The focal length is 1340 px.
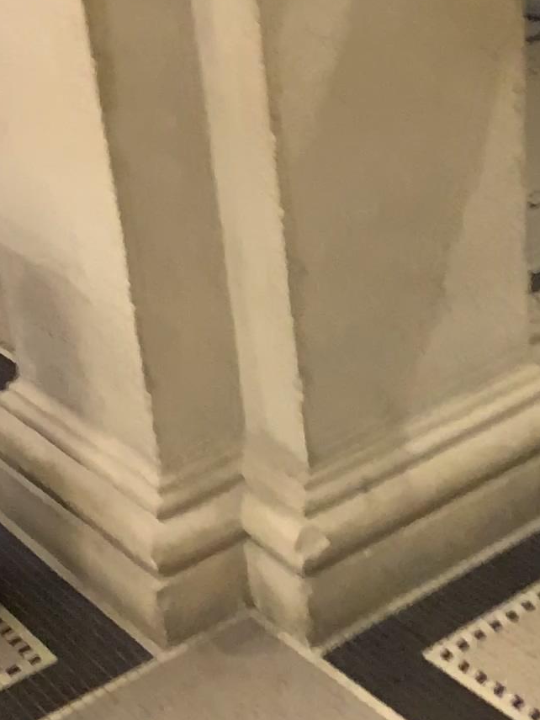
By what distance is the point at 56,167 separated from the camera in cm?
222

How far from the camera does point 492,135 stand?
2275 mm

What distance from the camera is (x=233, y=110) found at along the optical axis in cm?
207

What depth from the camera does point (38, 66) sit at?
2.16 metres

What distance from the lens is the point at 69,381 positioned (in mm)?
2551

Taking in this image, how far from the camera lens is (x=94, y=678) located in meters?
2.29

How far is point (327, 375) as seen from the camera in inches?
87.6

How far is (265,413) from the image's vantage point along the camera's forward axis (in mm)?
2256

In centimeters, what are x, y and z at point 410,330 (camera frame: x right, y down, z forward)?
(24, -5, 231)

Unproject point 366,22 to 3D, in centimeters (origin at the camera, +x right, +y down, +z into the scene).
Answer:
(15, -52, 206)

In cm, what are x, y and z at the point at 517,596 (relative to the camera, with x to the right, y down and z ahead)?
(44, 42, 236)

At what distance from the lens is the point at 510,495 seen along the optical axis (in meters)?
2.49
